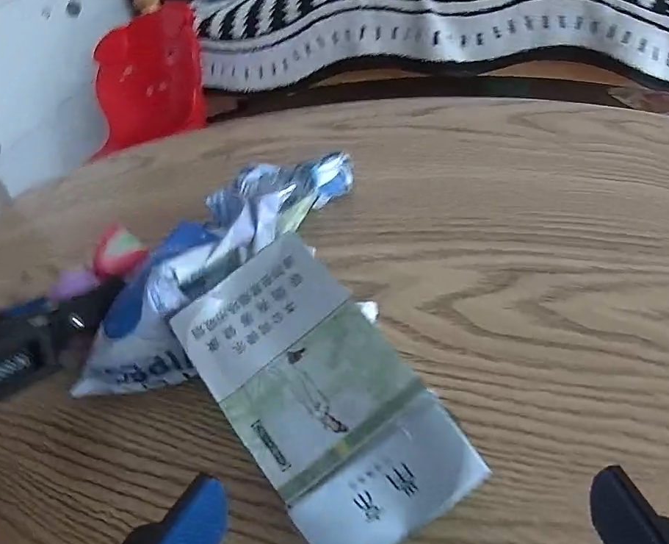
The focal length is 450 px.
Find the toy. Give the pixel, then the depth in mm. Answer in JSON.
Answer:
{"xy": [115, 253], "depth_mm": 197}

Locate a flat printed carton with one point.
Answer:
(335, 407)

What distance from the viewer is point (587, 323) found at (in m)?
0.151

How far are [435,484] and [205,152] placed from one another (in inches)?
12.71

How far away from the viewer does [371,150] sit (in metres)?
0.282

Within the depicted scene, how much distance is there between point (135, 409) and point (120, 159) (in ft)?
1.091

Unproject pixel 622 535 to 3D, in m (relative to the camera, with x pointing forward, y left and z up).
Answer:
(0.069, -0.061, -0.055)

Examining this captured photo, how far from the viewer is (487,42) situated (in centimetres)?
71.3

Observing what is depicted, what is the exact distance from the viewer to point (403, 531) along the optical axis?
0.107m

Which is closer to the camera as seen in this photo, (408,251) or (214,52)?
(408,251)

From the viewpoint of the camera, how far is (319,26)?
813 mm

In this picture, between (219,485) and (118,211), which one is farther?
(118,211)

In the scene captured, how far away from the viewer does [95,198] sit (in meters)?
0.376

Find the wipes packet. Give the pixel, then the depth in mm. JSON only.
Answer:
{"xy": [145, 341], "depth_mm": 166}

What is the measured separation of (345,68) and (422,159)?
2.241 ft

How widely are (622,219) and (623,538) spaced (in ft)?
0.540

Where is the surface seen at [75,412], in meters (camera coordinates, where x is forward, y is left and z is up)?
(0.194, 0.135, -0.063)

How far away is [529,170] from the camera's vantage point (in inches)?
9.04

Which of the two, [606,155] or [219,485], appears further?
[606,155]

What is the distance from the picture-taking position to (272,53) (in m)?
0.876
